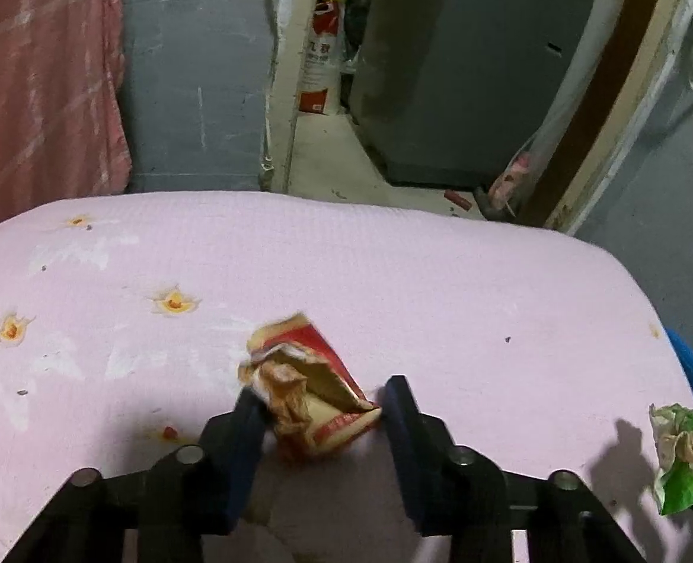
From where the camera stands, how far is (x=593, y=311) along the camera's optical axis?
17.6 centimetres

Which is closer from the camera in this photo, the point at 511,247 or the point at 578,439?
the point at 578,439

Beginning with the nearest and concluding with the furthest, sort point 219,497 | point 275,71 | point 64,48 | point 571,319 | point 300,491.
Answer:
point 219,497, point 300,491, point 571,319, point 64,48, point 275,71

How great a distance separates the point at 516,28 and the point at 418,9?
26.7cm

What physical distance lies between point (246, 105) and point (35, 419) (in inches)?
20.00

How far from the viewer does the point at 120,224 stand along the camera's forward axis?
0.136m

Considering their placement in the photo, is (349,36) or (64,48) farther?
(349,36)

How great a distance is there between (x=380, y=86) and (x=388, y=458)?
1169 mm

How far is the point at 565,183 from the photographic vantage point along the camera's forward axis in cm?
77.0

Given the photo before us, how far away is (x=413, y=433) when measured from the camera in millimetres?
87

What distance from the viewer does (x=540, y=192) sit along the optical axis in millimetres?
862

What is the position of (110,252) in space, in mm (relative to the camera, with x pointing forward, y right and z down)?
(124, -95, -13)

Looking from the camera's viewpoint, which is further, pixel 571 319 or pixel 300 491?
pixel 571 319

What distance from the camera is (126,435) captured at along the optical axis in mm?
88

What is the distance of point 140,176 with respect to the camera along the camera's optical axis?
0.519 metres

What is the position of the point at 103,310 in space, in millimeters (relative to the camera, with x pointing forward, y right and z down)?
(108, -86, 10)

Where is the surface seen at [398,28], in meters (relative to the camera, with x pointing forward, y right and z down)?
(0.881, 0.165, -0.749)

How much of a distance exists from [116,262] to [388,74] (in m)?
1.091

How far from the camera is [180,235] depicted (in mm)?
142

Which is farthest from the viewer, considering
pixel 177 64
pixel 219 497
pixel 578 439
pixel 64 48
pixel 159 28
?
pixel 177 64

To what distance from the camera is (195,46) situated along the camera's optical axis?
38.8 centimetres

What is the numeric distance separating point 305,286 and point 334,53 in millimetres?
1378

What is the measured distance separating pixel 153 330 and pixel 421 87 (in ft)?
3.109
